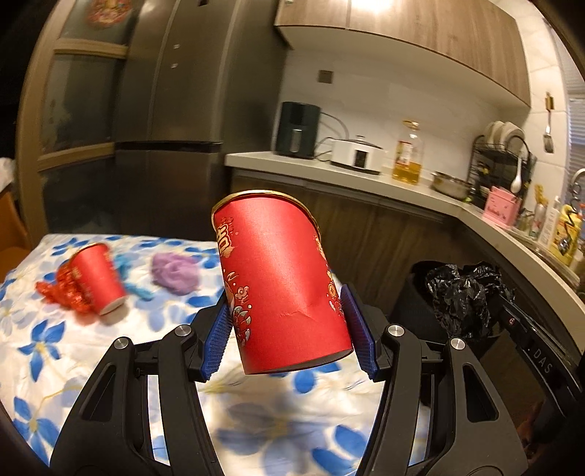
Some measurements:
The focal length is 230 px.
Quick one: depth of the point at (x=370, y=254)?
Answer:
865 mm.
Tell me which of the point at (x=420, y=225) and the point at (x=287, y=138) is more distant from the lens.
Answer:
The point at (x=287, y=138).
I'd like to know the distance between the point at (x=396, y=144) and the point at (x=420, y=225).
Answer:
642 mm.
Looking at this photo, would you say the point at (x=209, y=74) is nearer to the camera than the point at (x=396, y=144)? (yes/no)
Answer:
Yes.
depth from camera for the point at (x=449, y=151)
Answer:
1067 mm.
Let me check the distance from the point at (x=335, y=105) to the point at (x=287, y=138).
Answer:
426 mm.
